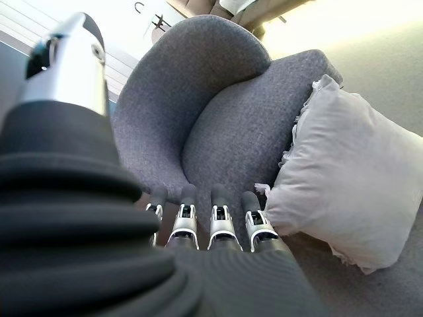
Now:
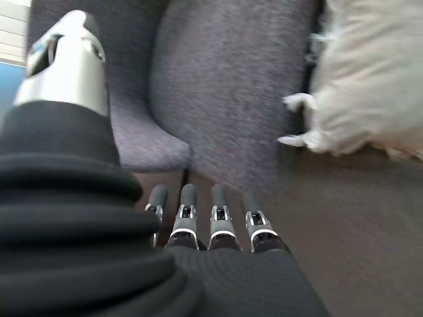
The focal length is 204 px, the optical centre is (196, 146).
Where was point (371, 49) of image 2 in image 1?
[303, 174]
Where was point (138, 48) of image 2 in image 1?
[189, 113]
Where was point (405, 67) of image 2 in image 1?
[323, 192]
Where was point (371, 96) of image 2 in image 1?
[298, 202]
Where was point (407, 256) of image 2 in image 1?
out of view
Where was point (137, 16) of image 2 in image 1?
[195, 94]
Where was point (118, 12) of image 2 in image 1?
[185, 90]
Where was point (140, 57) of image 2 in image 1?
[188, 119]
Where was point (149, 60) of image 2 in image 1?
[193, 122]
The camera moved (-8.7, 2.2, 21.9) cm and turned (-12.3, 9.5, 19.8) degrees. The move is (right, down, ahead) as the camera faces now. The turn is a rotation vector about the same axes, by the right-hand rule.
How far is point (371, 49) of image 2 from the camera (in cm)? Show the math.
Same point in image 1: (303, 174)
Lens distortion: too large to triangulate
Depth by eye: about 29.2 cm
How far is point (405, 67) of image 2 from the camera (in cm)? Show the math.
Same point in image 1: (323, 192)
Lens distortion: too large to triangulate
Depth by eye: about 29.1 cm
